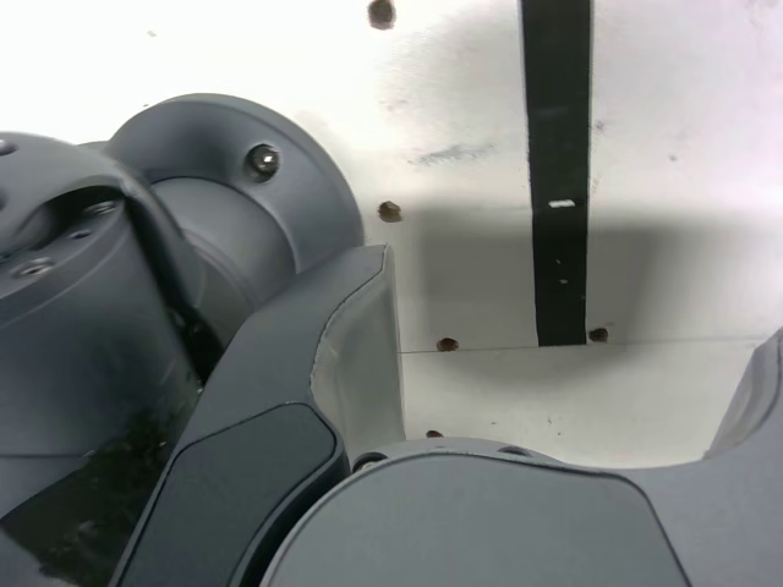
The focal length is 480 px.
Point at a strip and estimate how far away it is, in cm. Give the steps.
Location: (558, 182)
Edge pixels: (530, 173), (589, 173)
Span in the image = 589 - 530 = 59 px
True span ≈ 2.0 cm
Distance = focal length × true span / span in the image = 480 × 2.0 / 59 = 16.3 cm
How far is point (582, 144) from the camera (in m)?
0.16
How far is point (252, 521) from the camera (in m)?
0.06
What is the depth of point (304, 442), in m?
0.07
